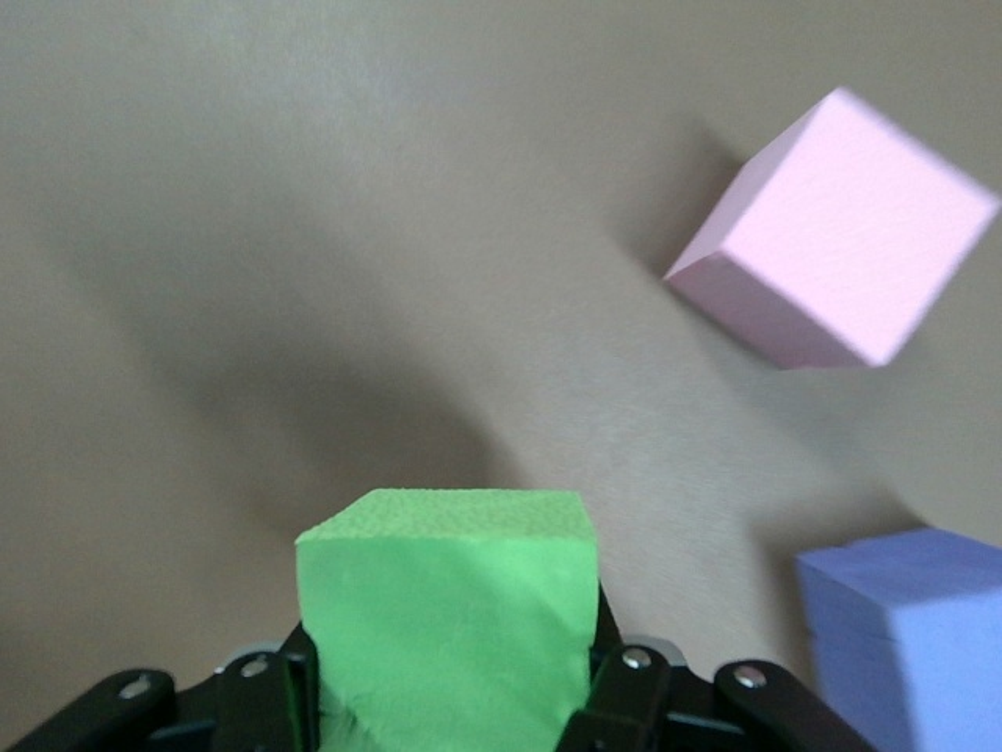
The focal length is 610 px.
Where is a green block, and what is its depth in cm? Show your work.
Pixel: (450, 602)
Edges: (302, 621), (595, 621)
Size in the image = 595 - 302 = 293 px
True size ≈ 5.8 cm
Distance = focal length * true size / size in the image = 610 * 5.8 / 293 = 12.1 cm
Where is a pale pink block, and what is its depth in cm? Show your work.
Pixel: (833, 242)
Edges: (757, 349), (909, 135)
Size in the image = sqrt((909 - 757)^2 + (349 - 135)^2) = 262 px
True size ≈ 8.2 cm
Distance = focal length * true size / size in the image = 610 * 8.2 / 262 = 19.1 cm
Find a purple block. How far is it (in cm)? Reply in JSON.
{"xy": [902, 607], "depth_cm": 18.0}
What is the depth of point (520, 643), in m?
0.118
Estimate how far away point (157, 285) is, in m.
0.234
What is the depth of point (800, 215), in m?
0.176
